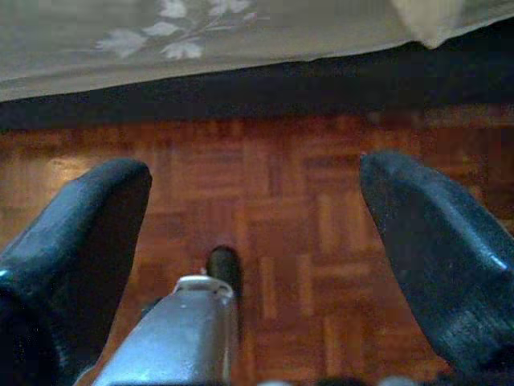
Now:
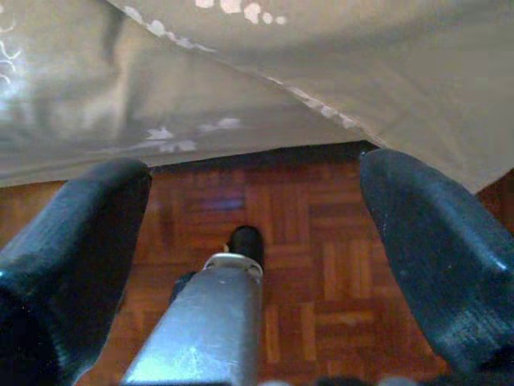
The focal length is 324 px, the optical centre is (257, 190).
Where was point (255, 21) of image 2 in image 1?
out of view
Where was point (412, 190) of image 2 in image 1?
on the gripper
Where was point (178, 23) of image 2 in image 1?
out of view
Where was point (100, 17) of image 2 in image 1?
out of view
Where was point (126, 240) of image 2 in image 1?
on the gripper
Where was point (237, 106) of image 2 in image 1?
out of view
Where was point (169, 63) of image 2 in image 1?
out of view
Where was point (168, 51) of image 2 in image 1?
out of view
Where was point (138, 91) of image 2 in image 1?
out of view
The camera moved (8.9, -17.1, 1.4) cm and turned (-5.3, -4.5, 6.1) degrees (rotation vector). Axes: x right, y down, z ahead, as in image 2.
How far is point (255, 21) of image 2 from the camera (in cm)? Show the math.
Same point in image 1: out of view, so can't triangulate
Depth ≈ 17.6 cm
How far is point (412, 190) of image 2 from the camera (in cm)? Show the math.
Same point in image 1: it moves with the camera, so can't triangulate
Depth ≈ 7.4 cm
